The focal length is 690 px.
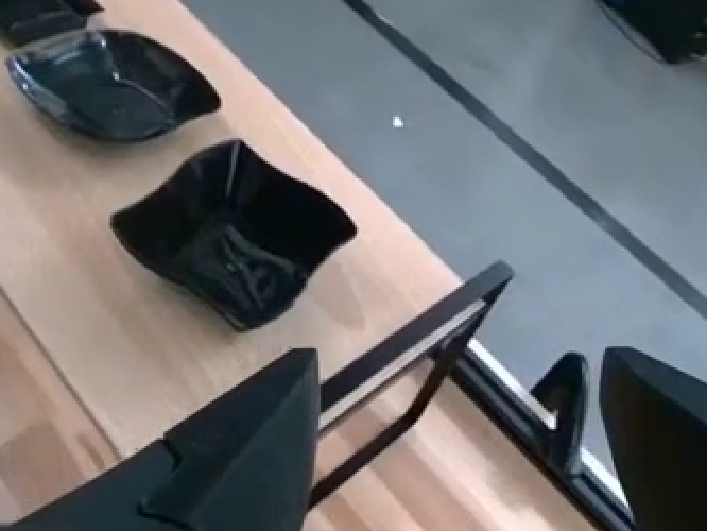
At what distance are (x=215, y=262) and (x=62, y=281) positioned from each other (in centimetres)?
7.2

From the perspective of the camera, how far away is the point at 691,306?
1.813 metres

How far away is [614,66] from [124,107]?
243.1 cm

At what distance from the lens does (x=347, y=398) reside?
1.035 ft

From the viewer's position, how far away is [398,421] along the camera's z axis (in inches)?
19.20

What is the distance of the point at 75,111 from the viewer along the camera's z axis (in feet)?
1.226

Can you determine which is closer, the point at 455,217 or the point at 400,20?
the point at 455,217

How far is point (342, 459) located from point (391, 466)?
0.113 feet

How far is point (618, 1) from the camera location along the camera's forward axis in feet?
8.813

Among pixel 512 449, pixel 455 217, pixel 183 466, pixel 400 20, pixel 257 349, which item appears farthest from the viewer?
pixel 400 20

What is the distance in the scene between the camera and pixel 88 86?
0.386m

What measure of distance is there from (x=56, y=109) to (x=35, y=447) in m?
0.207

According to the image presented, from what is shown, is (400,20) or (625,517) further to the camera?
(400,20)

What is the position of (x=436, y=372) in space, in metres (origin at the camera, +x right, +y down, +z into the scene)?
(0.056, 0.071, 0.458)

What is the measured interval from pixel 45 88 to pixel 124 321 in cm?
14.1

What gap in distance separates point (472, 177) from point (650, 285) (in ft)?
1.893

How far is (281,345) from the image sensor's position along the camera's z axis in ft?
1.112

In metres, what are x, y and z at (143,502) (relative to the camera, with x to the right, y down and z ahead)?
(-0.018, 0.021, 0.062)

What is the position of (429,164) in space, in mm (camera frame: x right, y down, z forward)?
(220, -286, 1935)

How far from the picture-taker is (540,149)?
208.0 cm

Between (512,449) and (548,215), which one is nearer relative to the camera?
(512,449)

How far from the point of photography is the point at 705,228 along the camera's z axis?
2028mm

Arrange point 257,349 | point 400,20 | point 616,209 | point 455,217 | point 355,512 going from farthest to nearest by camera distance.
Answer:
point 400,20 → point 616,209 → point 455,217 → point 355,512 → point 257,349
